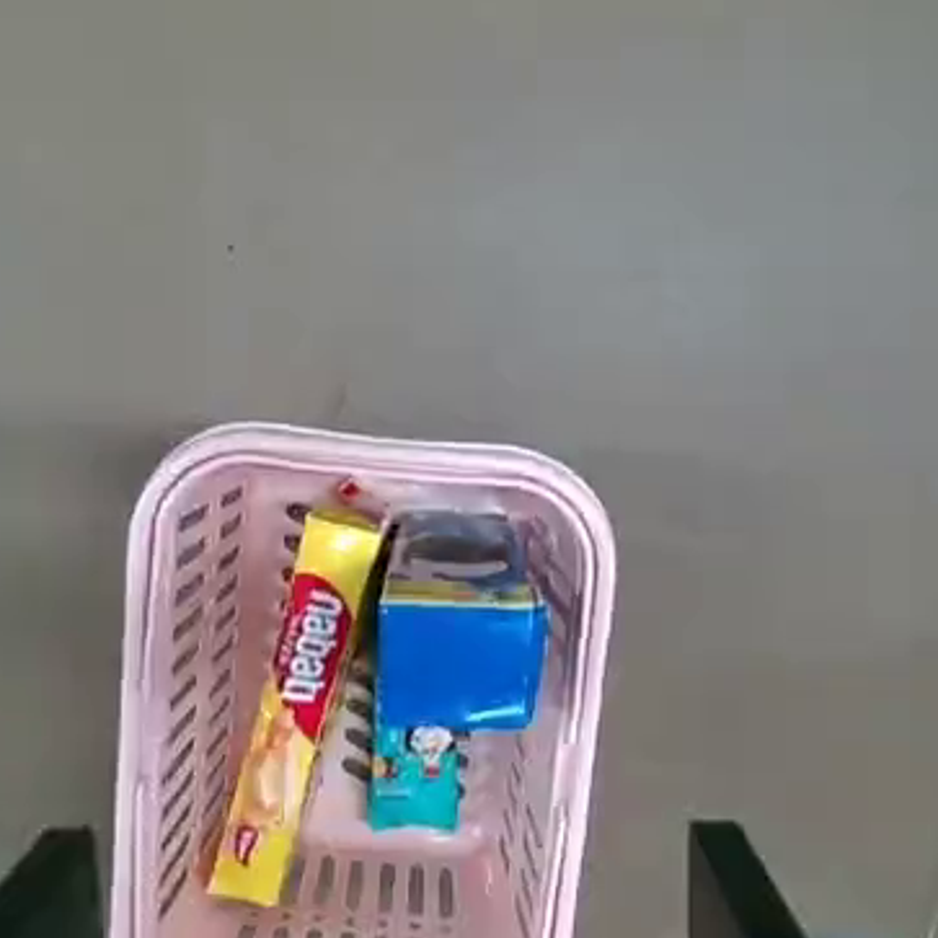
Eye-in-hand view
how far r the fingers from the blue packet near 463,629
1. 484mm 2. 236mm
2.
